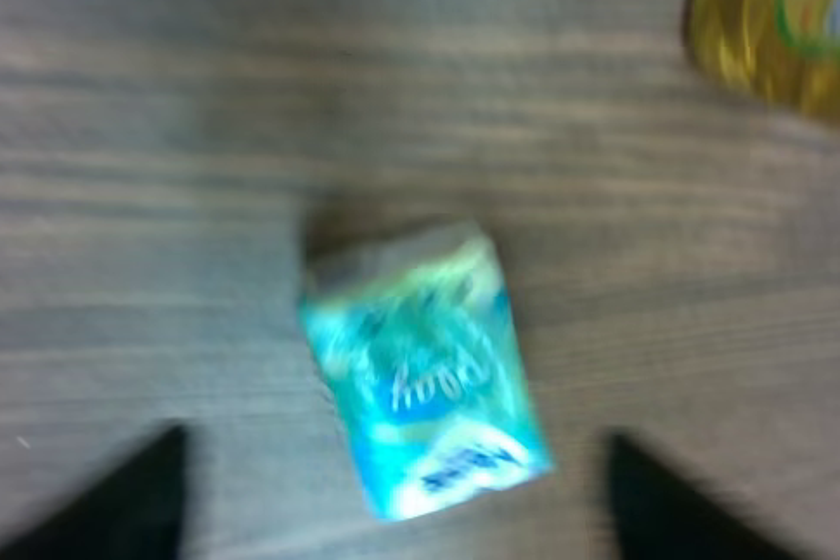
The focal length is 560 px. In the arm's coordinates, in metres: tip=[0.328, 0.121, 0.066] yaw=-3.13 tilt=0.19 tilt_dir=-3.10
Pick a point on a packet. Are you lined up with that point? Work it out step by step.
Packet: at (407, 323)
Going straight down, the gripper lands at: (377, 311)
Error right in the image ≈ 0.008 m
Error up in the image ≈ -0.004 m
Image right, in the arm's axes = (cos(yaw), sin(yaw)) = (cos(-3.13), sin(-3.13)) = (-1.000, -0.012)
Image up, in the arm's axes = (-sin(yaw), cos(yaw)) = (0.012, -1.000)
Move = error right × image right + error up × image up = 0.008 × (-1.000, -0.012) + (-0.004) × (0.012, -1.000) = (-0.008, 0.004) m
Target = tip + move = (0.328, 0.121) + (-0.008, 0.004) = (0.320, 0.125) m
Length of the move = √((-0.008)² + 0.004²) = 0.009 m
Lined up (within 0.02 m)? 0.009 < 0.02, so yes
